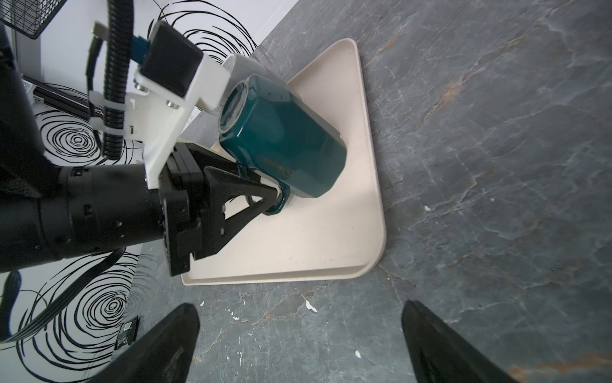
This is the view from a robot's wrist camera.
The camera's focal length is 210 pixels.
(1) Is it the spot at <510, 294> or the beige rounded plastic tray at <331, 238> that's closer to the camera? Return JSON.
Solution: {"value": "spot at <510, 294>"}
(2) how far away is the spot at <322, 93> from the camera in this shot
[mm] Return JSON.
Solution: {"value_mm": 284}
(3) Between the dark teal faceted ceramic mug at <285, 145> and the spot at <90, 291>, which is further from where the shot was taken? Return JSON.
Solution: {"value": "spot at <90, 291>"}
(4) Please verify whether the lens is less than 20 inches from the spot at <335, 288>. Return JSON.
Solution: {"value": true}
